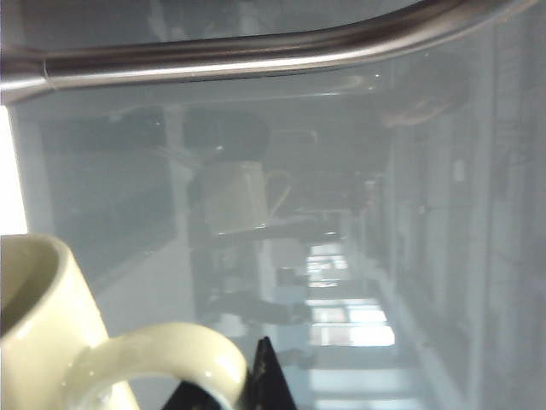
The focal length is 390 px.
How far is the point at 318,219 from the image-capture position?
328 millimetres

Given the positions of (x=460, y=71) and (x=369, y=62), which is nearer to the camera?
(x=369, y=62)

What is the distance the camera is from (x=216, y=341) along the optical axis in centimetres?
7.8

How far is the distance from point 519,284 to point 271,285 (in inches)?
8.40

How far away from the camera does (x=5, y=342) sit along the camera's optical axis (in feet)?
0.223

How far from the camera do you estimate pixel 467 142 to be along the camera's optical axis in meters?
0.310

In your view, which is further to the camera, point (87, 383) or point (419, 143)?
point (419, 143)

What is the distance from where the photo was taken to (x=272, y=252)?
0.337 meters

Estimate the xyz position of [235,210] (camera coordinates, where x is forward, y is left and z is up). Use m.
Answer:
(0.330, 0.036, -0.006)

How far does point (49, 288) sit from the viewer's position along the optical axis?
0.084 meters

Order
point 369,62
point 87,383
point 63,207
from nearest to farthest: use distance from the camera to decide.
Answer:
point 87,383
point 369,62
point 63,207

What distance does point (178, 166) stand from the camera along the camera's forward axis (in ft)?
1.067

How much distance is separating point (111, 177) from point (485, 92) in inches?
12.20

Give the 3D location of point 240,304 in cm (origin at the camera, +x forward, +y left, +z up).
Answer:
(34.9, 3.4, -9.0)

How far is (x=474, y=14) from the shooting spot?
18.2cm

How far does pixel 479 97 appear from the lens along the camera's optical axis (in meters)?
0.303

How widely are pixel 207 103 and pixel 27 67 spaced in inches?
4.84

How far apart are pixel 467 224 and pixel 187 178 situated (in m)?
0.237

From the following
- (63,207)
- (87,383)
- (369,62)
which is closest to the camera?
(87,383)

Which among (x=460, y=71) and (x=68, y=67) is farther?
(x=460, y=71)

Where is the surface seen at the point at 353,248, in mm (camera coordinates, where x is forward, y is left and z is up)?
(332, -65, -38)

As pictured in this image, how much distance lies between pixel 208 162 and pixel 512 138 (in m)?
0.244

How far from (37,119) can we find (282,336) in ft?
0.921
